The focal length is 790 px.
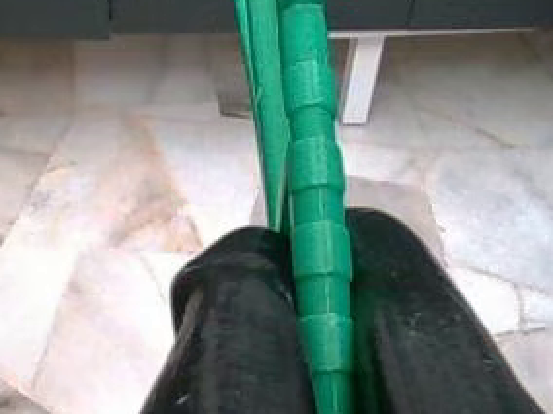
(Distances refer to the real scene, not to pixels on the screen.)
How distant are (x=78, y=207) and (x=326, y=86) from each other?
97.3 centimetres

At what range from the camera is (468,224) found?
1.086 metres

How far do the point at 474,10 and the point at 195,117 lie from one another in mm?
400

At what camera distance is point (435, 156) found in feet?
3.854

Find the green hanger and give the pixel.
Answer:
[306,107]

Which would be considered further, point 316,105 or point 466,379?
point 316,105

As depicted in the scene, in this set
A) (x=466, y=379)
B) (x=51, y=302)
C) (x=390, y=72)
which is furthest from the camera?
(x=390, y=72)

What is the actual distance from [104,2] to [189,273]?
0.934 meters

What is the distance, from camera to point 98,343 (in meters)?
0.888

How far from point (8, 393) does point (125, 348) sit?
0.460ft

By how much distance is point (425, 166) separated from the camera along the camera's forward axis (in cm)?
115.6

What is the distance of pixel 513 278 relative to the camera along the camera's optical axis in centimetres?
103.0

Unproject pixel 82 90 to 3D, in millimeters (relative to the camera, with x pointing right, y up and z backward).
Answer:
(-294, 176, -1193)

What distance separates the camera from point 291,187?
0.087 m

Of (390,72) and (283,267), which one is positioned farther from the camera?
(390,72)

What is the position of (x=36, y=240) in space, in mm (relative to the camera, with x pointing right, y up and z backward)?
(-305, -42, -981)

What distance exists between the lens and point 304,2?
0.325 ft

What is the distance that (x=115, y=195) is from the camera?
1051 mm
